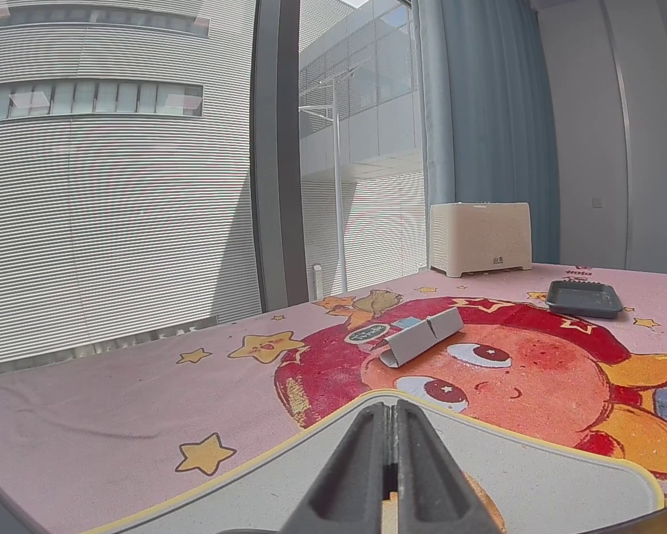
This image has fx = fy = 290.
<question>If you measured from the camera, how much farther would the spot at pixel [339, 134] be than the spot at pixel [606, 468]?
[a] 413 millimetres [b] 1898 millimetres [c] 886 millimetres [d] 4066 millimetres</question>
<answer>c</answer>
<question>How far is the spot at pixel [622, 202] from where the picture was taken?
[a] 1716 millimetres [b] 2502 millimetres</question>
<answer>a</answer>
<question>What distance is the spot at pixel [506, 25] from the camera at?
[a] 2651 millimetres [b] 1334 millimetres [c] 671 millimetres [d] 337 millimetres</question>
<answer>b</answer>
<question>Which is at less depth: the spot at pixel [460, 406] or the spot at pixel [369, 95]?
[a] the spot at pixel [460, 406] [b] the spot at pixel [369, 95]</question>
<answer>a</answer>
